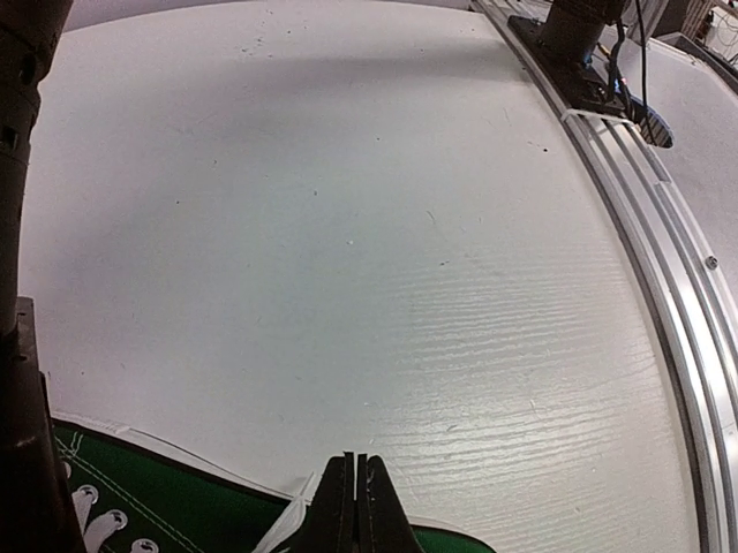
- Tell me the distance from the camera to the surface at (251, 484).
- About 15.4 centimetres
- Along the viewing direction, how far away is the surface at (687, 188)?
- About 27.3 centimetres
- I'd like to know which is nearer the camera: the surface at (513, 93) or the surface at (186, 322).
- The surface at (186, 322)
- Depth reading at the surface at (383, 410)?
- About 17.8 centimetres
